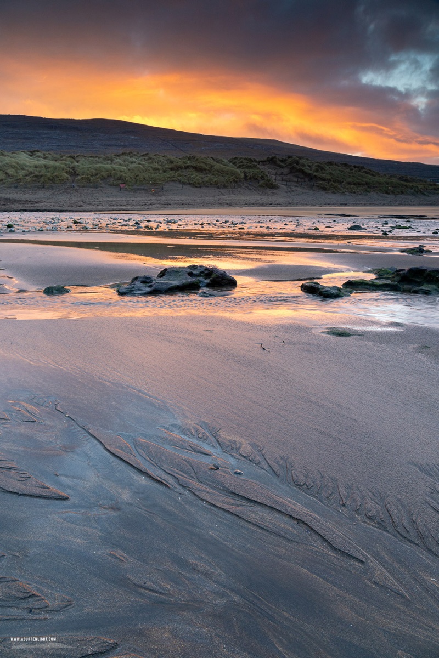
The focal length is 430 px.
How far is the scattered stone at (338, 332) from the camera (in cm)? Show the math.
Edge pixels: (322, 331), (355, 335)
Physical span ≈ 26.2 cm
Span in pixels = sqrt((355 - 322)^2 + (335 - 331)^2) = 33 px
Depth = focal length * physical span / span in pixels = 430 * 26.2 / 33 = 341.4 cm
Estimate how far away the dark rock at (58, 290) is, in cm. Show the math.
Edge pixels: (42, 291), (69, 289)
Physical span ≈ 28.5 cm
Span in pixels = sqrt((69 - 42)^2 + (291 - 289)^2) = 27 px
Depth = focal length * physical span / span in pixels = 430 * 28.5 / 27 = 453.9 cm
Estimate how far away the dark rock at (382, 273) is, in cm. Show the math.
Edge pixels: (371, 271), (396, 269)
Physical span ≈ 35.9 cm
Span in pixels = sqrt((396 - 371)^2 + (271 - 269)^2) = 25 px
Depth = focal length * physical span / span in pixels = 430 * 35.9 / 25 = 617.5 cm
